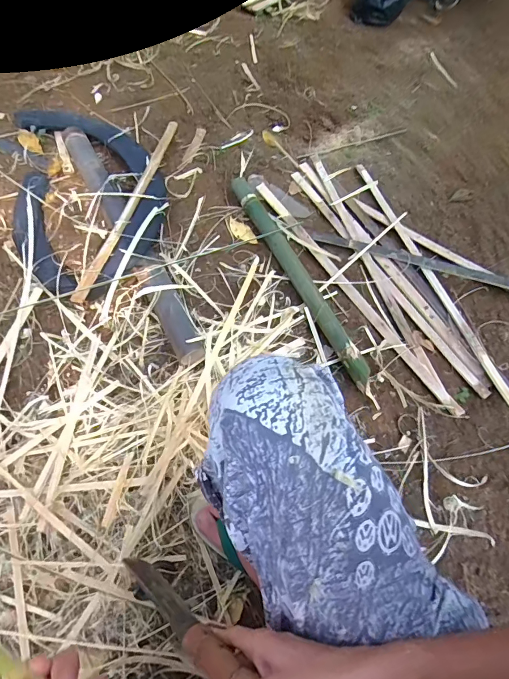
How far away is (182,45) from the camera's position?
1.30m

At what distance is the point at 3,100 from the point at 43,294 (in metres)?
0.75

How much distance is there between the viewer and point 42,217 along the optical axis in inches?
36.17

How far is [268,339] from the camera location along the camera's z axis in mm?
828

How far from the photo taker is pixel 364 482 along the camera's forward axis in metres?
0.33

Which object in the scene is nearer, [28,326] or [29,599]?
[29,599]

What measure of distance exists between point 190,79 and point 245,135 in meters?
0.31

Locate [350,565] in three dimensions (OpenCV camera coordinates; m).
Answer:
(0.078, 0.185, 0.325)

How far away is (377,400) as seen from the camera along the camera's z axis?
788 millimetres

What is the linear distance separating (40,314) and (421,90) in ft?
4.32

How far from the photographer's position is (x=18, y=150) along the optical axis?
1.02 metres

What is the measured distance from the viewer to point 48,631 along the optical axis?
0.59 meters

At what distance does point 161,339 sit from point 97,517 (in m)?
0.35

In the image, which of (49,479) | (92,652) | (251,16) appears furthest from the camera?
(251,16)

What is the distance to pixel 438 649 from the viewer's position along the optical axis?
33.1cm

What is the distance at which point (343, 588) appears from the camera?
0.33 metres

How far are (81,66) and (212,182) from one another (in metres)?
0.66

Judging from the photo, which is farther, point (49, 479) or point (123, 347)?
point (123, 347)

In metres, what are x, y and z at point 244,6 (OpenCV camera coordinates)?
(-0.036, -1.190, 1.389)

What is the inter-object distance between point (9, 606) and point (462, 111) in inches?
64.93

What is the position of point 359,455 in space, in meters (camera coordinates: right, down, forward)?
(0.087, 0.097, 0.330)

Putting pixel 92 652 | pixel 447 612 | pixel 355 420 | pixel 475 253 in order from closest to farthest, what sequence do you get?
pixel 447 612, pixel 92 652, pixel 355 420, pixel 475 253

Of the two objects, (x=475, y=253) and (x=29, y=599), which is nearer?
(x=29, y=599)
